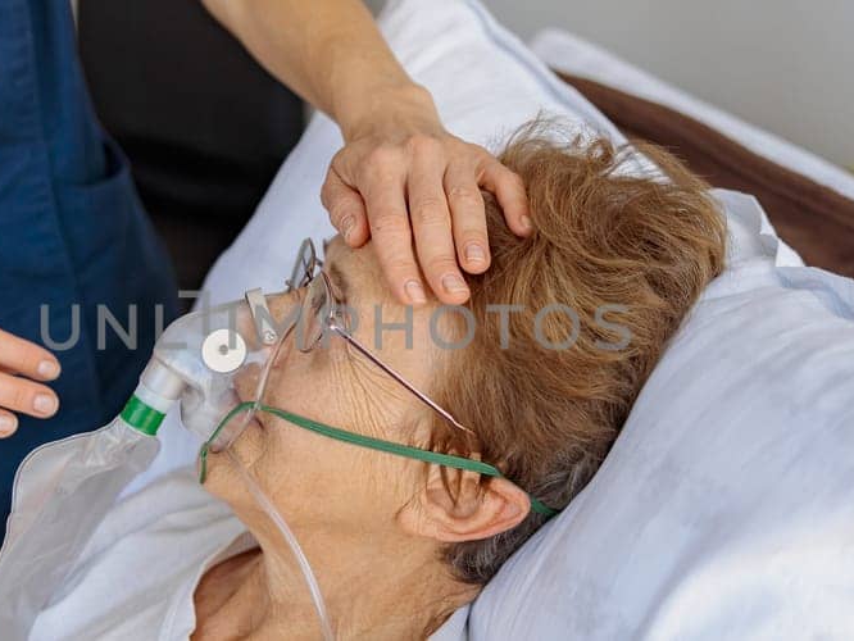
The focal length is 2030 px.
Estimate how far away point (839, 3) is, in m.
1.064
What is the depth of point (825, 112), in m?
1.105
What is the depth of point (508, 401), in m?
0.875
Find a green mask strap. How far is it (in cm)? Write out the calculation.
Pixel: (364, 442)
Edges: (225, 422), (557, 512)
Span in pixels = √((557 − 225)² + (512 − 422)²) = 344 px
True span ≈ 15.0 cm
Distance = focal length × true span / span in pixels = 2030 × 15.0 / 344 = 88.5 cm
